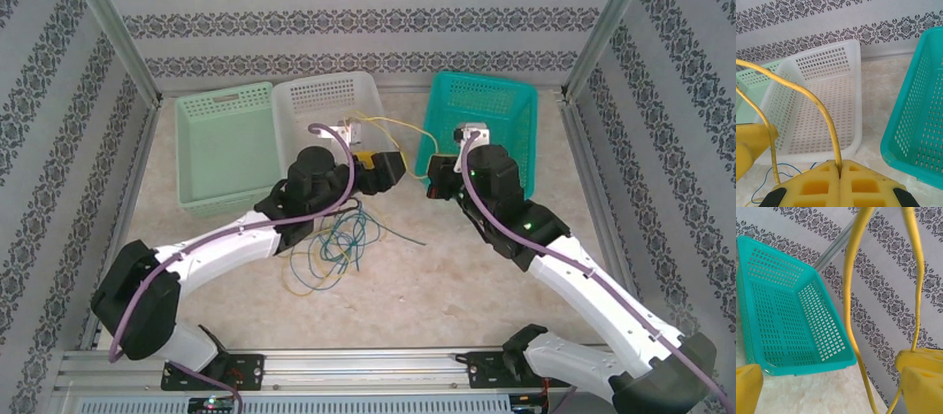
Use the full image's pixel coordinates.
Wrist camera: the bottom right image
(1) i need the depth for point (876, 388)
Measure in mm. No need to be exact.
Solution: about 664 mm
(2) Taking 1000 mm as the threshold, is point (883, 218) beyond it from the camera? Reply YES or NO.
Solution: NO
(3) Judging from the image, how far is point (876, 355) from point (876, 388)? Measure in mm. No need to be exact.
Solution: about 129 mm
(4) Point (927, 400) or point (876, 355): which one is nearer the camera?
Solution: point (927, 400)
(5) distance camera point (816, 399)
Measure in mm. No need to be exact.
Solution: about 388 mm
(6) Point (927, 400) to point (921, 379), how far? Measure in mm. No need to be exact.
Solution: about 8 mm
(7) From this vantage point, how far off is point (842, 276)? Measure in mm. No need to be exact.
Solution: about 735 mm
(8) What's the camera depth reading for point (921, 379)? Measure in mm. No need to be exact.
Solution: about 77 mm
